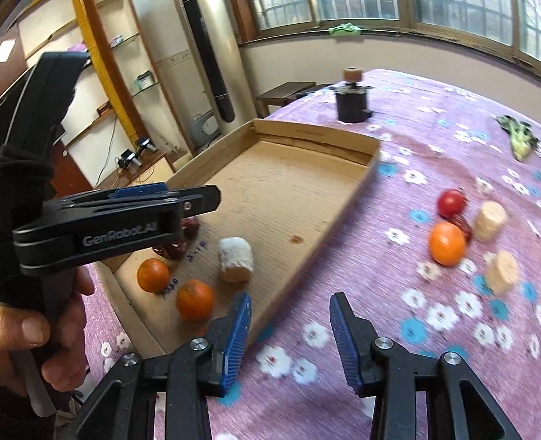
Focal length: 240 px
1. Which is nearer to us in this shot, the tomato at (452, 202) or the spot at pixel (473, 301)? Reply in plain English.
Going with the spot at pixel (473, 301).
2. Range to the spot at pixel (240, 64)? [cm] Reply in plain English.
About 164 centimetres.
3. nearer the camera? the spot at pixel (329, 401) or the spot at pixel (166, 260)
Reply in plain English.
The spot at pixel (329, 401), it seems.
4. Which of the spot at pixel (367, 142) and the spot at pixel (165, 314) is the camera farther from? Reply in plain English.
the spot at pixel (367, 142)
